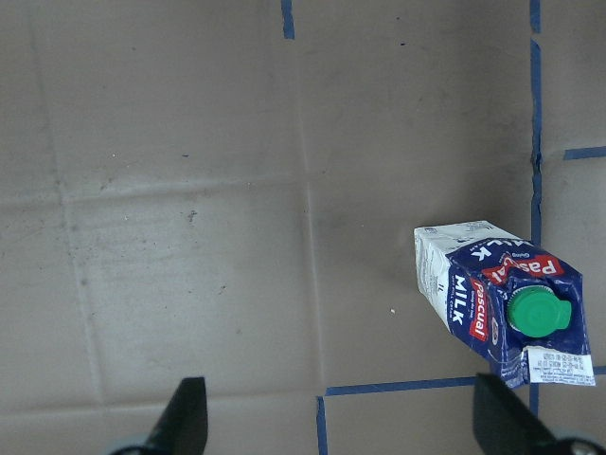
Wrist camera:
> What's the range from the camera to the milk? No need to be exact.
28 cm.
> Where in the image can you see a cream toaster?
No cream toaster visible.
